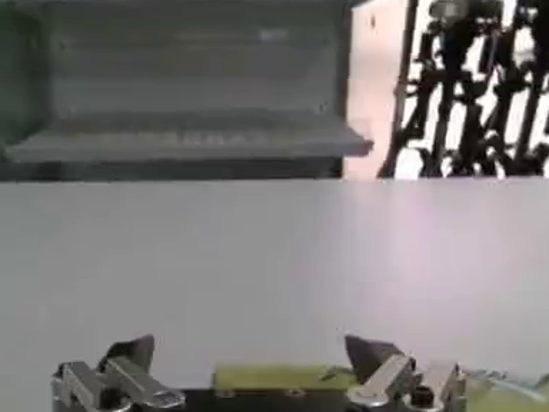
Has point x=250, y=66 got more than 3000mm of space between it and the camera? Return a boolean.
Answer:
false
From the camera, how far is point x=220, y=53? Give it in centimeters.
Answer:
Somewhere near 142.5cm.
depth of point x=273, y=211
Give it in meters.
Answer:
Around 0.594m.
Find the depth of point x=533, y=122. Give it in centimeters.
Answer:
The camera is 141.7cm from point x=533, y=122.
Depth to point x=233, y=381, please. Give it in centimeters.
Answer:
29.2cm from the camera.
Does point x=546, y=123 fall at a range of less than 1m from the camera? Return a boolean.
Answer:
false
